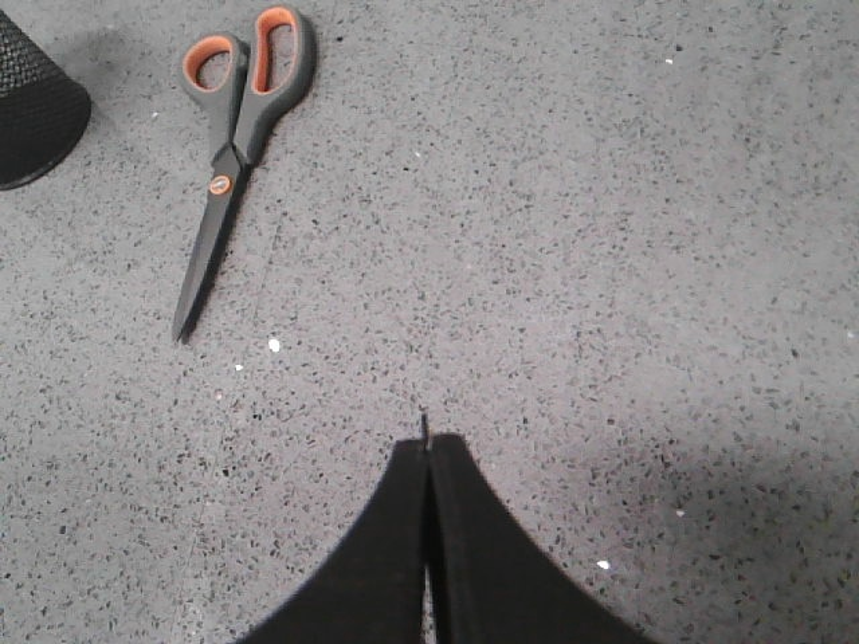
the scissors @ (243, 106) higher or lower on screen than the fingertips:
higher
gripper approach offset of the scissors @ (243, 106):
258 millimetres
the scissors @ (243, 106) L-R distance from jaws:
left: 95 millimetres
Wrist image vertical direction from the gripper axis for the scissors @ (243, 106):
up
